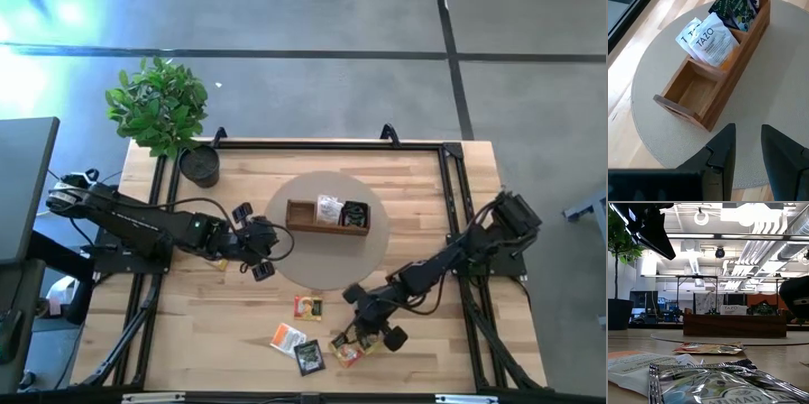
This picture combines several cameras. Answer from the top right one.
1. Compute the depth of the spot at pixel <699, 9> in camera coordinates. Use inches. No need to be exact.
roughly 16 inches
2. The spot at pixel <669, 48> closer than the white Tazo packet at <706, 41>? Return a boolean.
false
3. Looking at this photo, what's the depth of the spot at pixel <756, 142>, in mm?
roughly 254 millimeters
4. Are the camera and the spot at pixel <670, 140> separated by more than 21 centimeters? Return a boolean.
true
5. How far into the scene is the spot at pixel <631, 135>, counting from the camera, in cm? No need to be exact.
roughly 32 centimeters
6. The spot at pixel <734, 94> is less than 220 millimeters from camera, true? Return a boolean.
false
